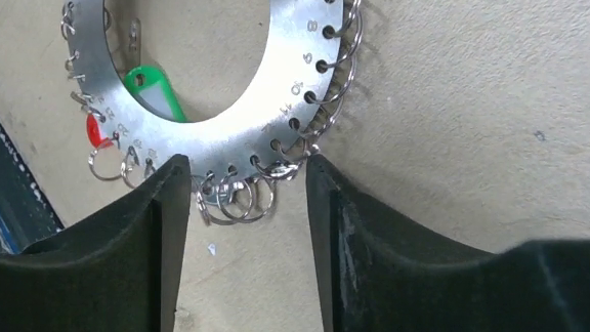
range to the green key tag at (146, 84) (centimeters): 20
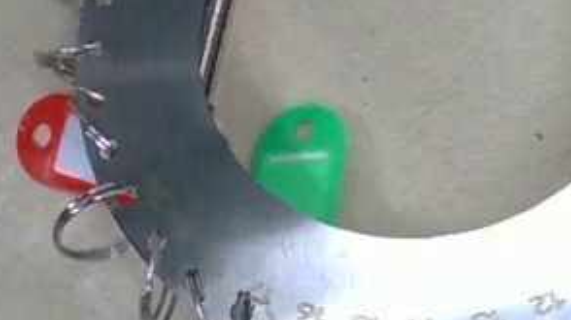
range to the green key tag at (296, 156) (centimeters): 18
